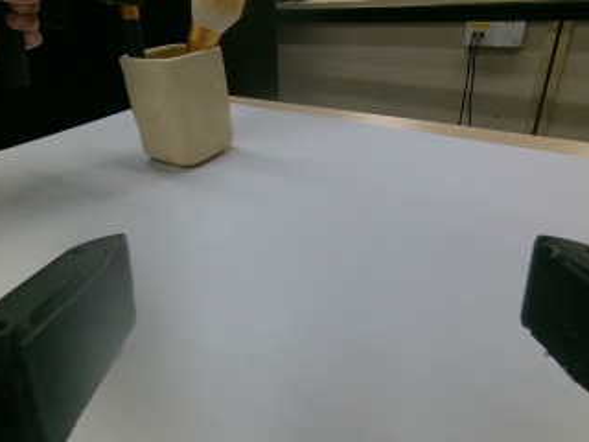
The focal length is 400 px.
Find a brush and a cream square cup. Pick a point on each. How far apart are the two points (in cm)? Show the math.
Brush: pixel (218, 19), depth ≈ 37.4 cm
Cream square cup: pixel (175, 80), depth ≈ 36.6 cm
Offset in the image plane ≈ 7.0 cm
Depth offset = 37.4 - 36.6 = 0.8 cm
Distance = sqrt(offset in the image plane^2 + depth offset^2) = sqrt(7.0^2 + 0.8^2) = 7.0 cm
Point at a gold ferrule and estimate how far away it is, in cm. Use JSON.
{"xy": [203, 39], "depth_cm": 38.7}
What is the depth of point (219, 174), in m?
0.396
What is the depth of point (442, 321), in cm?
21.3
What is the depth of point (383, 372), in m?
0.189
